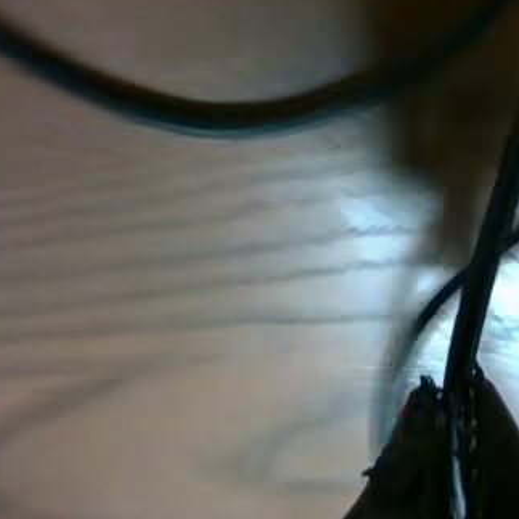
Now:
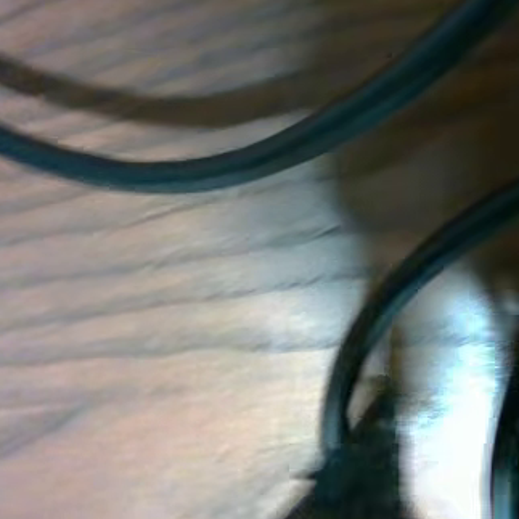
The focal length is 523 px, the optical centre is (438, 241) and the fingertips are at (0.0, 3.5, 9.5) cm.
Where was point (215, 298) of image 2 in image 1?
[261, 282]
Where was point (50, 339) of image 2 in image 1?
[112, 316]
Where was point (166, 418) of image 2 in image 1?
[206, 381]
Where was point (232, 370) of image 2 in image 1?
[269, 340]
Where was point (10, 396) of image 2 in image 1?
[66, 364]
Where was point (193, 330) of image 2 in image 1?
[240, 308]
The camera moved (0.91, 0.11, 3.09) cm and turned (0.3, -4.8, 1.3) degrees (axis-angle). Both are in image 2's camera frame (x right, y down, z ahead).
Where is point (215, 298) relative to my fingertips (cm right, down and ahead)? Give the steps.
Match in image 1: (261, 282)
Lens distortion: small
Without the rotation = (261, 282) rotated by (-0.3, 4.8, -1.3) degrees = (309, 287)
Disparity in x = 309 − 215 = 94 px
Pixels from centre = 309 − 438 = -129 px
Depth = (focal length × move right − pixels from centre × move ahead) ÷ disparity = (523 × 0.91 − (-129) × 3.09) ÷ 94 = (475.93 − (-398.61)) ÷ 94 = 874.54 ÷ 94 = 9.3 cm
Right of the camera = (x − centre x) × depth ÷ focal length = (215 − 438) × 9.3 ÷ 523 = -4.0 cm
Down from the camera = (y − centre y) × depth ÷ focal length = (298 − 241) × 9.3 ÷ 523 = 1.0 cm
Offset = (right, down, depth) − fingertips = (-4.0, 1.0, 9.3) − (0.0, 3.5, 9.5) = (-4.0, -2.5, -0.2) cm
Between the fingers? no
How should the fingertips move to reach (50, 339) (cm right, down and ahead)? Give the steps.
Match in image 1: (112, 316)
Lens distortion: small
Without the rotation = (112, 316) rotated by (-0.3, 4.8, -1.3) degrees = (171, 322)
Disparity in x = 171 − 50 = 121 px
Pixels from centre = 171 − 438 = -267 px
Depth = (focal length × move right − pixels from centre × move ahead) ÷ disparity = (523 × 0.91 − (-267) × 3.09) ÷ 121 = (475.93 − (-825.03)) ÷ 121 = 1300.96 ÷ 121 = 10.8 cm
Right of the camera = (x − centre x) × depth ÷ focal length = (50 − 438) × 10.8 ÷ 523 = -8.0 cm
Down from the camera = (y − centre y) × depth ÷ focal length = (339 − 241) × 10.8 ÷ 523 = 2.0 cm
Offset = (right, down, depth) − fingertips = (-8.0, 2.0, 10.8) − (0.0, 3.5, 9.5) = (-8.0, -1.5, 1.3) cm
Between the fingers? no
